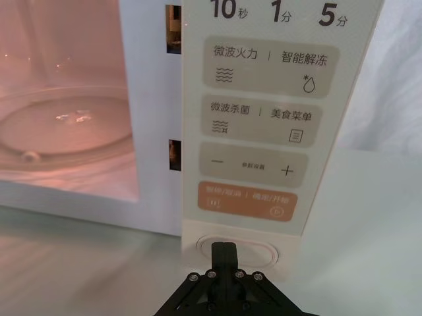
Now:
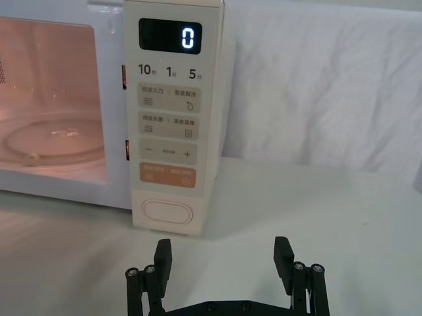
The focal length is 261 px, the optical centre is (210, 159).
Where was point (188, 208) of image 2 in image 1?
[272, 248]
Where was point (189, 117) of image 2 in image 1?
[303, 106]
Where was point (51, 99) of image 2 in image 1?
[54, 71]
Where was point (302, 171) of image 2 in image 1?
[380, 161]
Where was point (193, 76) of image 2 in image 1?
[329, 19]
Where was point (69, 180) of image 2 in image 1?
[83, 194]
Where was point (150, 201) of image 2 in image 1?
[212, 236]
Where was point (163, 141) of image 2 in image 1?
[246, 148]
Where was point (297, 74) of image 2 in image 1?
[377, 29]
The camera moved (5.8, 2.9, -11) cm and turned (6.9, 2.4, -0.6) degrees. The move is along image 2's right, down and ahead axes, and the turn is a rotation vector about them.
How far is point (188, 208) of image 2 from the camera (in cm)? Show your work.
Match in image 1: (272, 248)
Lens distortion: small
With the camera's turn undone = (272, 248) rotated by (-6.9, -2.4, 0.6) degrees = (262, 284)
Disparity in y = 284 - 208 = 76 px
Pixels from centre = 284 - 159 = 125 px
Depth = (focal length * move down - pixels from centre * move ahead) / disparity = (261 * 2.9 - 125 * (-11)) / 76 = (756.9 - (-1375)) / 76 = 2131.9 / 76 = 28.1 cm
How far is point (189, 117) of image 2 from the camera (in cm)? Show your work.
Match in image 1: (303, 106)
Lens distortion: small
With the camera's turn undone = (303, 106) rotated by (-6.9, -2.4, 0.6) degrees = (290, 139)
Disparity in x = 290 - 189 = 101 px
Pixels from centre = 290 - 210 = 80 px
Depth = (focal length * move right - pixels from centre * move ahead) / disparity = (261 * 5.8 - 80 * (-11)) / 101 = (1513.8 - (-880)) / 101 = 2393.8 / 101 = 23.7 cm
